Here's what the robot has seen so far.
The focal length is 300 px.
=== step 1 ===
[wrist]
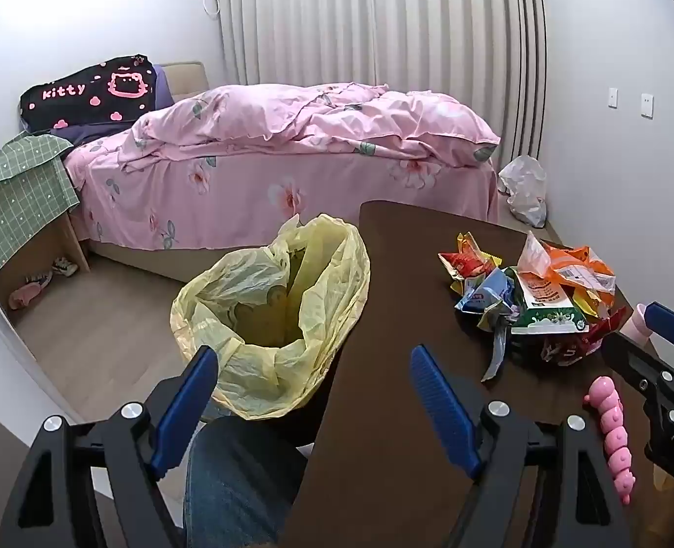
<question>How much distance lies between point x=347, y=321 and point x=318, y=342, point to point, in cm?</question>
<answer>~3.9cm</answer>
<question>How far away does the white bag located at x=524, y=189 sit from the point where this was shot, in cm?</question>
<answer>~161.2cm</answer>
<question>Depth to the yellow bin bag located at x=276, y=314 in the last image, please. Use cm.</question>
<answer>~37.4cm</answer>
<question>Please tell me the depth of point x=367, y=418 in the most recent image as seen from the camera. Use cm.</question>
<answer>~21.6cm</answer>
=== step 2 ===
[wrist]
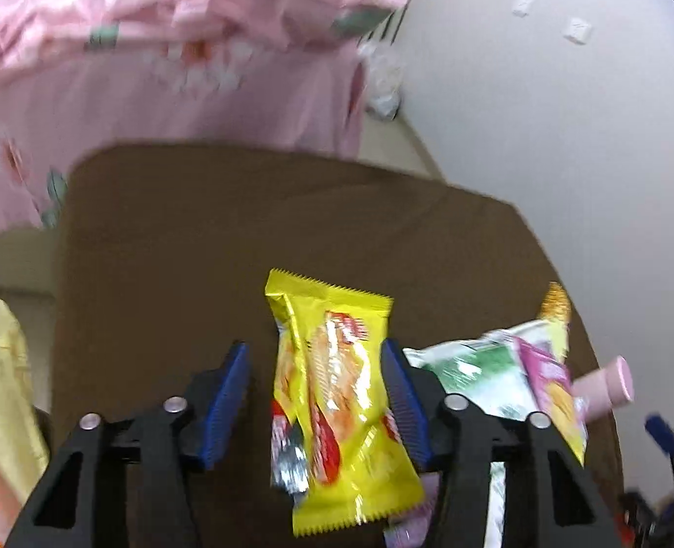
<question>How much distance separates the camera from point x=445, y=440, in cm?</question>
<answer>~6.7cm</answer>
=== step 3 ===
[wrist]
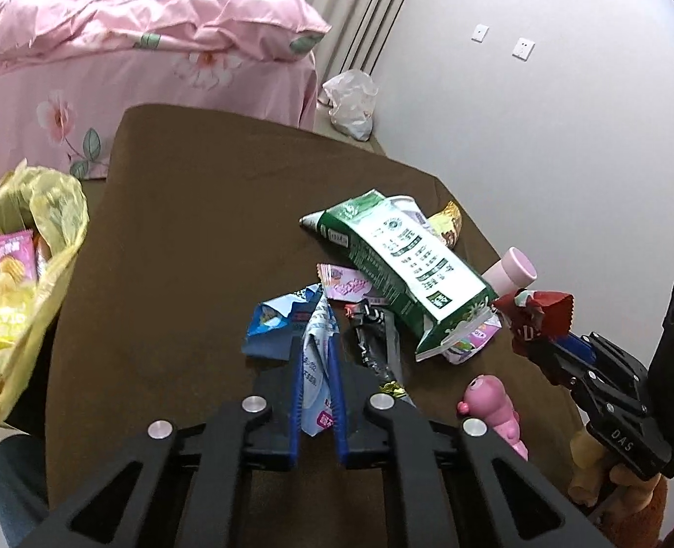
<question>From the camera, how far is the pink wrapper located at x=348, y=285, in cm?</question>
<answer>~23.4cm</answer>
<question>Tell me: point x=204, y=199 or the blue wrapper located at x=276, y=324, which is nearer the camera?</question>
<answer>the blue wrapper located at x=276, y=324</answer>
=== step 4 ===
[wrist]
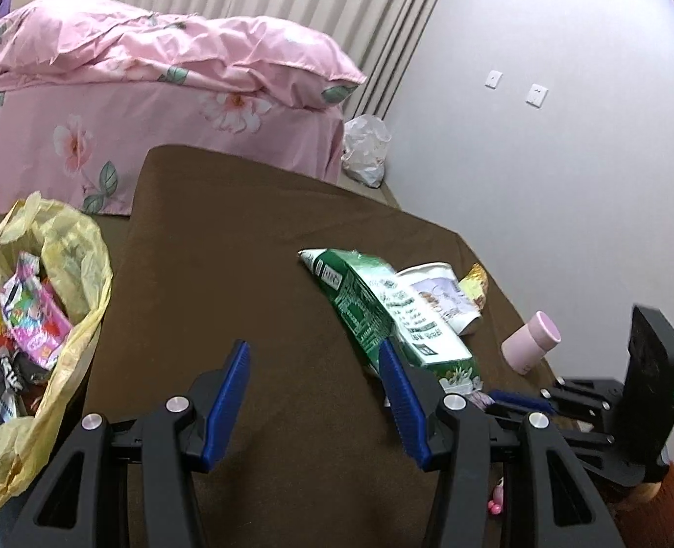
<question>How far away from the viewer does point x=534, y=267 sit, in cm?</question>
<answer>~82.7cm</answer>
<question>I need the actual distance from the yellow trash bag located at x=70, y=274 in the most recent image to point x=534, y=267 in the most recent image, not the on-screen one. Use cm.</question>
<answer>~107.8cm</answer>
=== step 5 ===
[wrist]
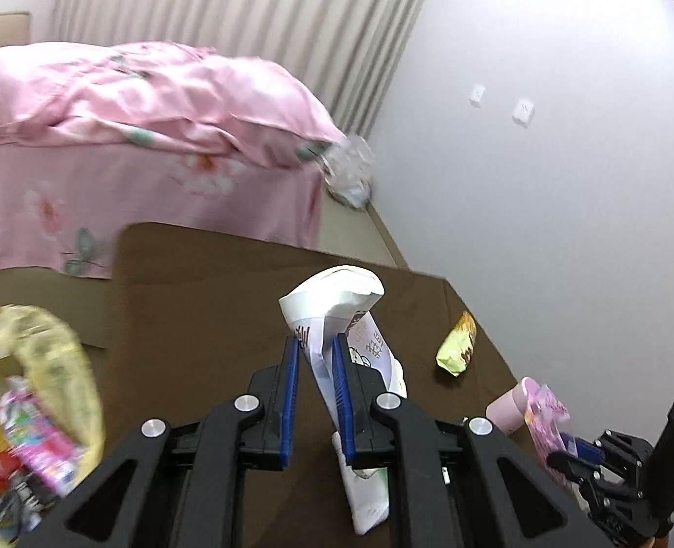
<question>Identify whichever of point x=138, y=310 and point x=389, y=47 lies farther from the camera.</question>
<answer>point x=389, y=47</answer>
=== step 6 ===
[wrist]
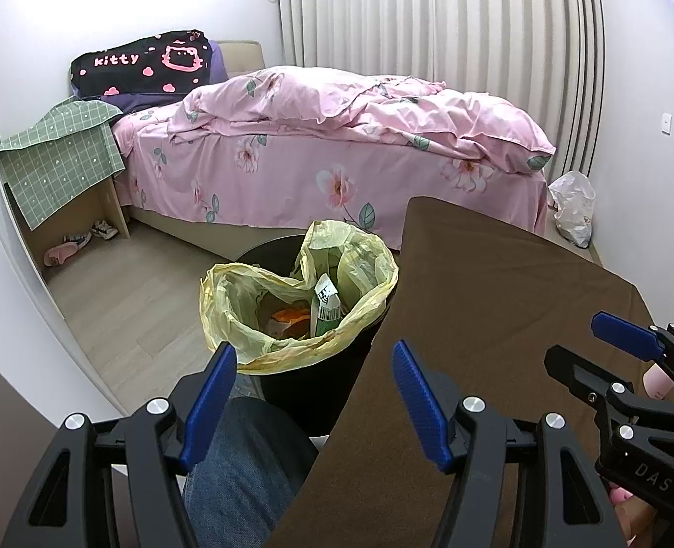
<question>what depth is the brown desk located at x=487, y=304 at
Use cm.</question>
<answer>~31.5cm</answer>
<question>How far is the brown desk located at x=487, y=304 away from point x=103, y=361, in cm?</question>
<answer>~110.9cm</answer>
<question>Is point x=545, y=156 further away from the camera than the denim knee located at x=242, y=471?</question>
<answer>yes</answer>
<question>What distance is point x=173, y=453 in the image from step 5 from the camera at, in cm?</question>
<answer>~6.0cm</answer>
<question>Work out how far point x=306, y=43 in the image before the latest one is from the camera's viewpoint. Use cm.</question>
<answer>~161.6cm</answer>
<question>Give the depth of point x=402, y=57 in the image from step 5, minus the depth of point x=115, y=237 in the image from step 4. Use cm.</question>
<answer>122.7cm</answer>
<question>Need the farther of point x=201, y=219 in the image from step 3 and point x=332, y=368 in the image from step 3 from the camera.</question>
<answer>point x=201, y=219 in the image from step 3</answer>
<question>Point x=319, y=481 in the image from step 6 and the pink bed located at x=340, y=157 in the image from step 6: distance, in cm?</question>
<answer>~66.0cm</answer>
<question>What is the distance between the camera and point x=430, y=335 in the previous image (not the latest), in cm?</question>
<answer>~40.5cm</answer>
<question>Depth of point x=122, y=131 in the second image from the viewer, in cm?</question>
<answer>~24.5cm</answer>
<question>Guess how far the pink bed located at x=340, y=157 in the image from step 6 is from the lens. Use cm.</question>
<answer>~68.0cm</answer>
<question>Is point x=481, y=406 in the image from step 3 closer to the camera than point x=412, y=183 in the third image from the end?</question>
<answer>yes</answer>
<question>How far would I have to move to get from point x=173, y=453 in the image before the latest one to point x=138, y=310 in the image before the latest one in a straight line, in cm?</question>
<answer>~21.3cm</answer>
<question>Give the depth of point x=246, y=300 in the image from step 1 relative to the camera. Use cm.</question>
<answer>~36.4cm</answer>
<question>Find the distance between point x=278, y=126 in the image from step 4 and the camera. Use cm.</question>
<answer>~42.5cm</answer>
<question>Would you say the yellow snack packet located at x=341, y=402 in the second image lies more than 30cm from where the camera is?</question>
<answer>no</answer>
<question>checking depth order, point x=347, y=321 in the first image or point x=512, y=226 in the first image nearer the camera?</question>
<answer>point x=347, y=321 in the first image</answer>
